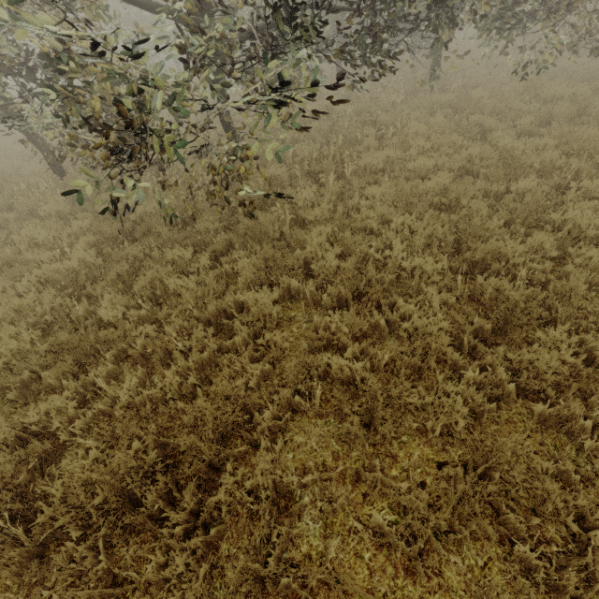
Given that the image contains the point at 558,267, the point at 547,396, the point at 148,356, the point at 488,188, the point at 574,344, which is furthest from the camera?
the point at 488,188

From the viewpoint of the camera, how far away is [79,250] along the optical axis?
222 inches

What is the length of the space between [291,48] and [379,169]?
4.55m

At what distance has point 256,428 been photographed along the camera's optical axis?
3293mm

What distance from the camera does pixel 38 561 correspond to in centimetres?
260

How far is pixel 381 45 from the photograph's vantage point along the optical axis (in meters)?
6.68

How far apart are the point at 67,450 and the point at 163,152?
4172 mm

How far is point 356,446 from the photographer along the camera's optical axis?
9.68 feet

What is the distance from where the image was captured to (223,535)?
266 centimetres

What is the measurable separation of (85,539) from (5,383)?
255 cm

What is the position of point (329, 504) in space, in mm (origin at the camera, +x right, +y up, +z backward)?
(277, -1869, -2725)

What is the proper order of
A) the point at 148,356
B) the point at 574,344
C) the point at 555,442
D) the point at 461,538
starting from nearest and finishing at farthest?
the point at 461,538, the point at 555,442, the point at 574,344, the point at 148,356

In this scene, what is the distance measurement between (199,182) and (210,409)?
20.4 feet

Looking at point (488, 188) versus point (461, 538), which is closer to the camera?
point (461, 538)

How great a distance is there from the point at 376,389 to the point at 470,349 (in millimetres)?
1614

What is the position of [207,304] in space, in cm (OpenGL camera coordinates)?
(-140, -8, -455)

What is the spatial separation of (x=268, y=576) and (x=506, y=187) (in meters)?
7.31

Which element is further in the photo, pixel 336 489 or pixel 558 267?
pixel 558 267

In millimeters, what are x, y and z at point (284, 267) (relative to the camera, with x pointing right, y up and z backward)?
(-245, 545, -5059)

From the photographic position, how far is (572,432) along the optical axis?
9.36ft

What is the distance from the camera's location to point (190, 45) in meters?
4.93

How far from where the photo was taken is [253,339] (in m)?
4.16

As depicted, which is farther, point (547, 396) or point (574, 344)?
point (574, 344)
